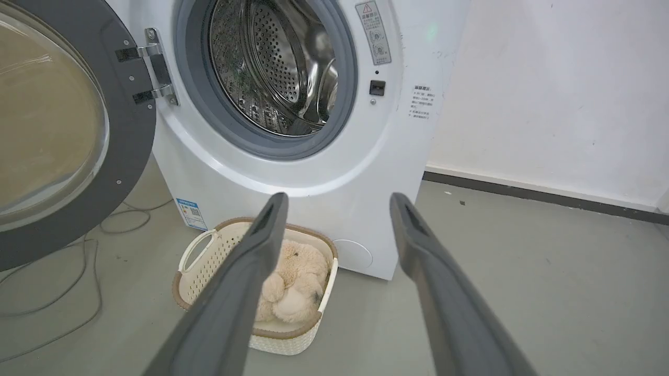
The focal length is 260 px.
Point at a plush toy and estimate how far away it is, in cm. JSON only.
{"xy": [293, 286], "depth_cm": 49.5}
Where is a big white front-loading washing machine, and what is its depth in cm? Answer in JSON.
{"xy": [284, 90], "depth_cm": 83.4}
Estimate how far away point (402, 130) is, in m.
0.39
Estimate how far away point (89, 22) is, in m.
0.35
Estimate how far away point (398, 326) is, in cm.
57.2
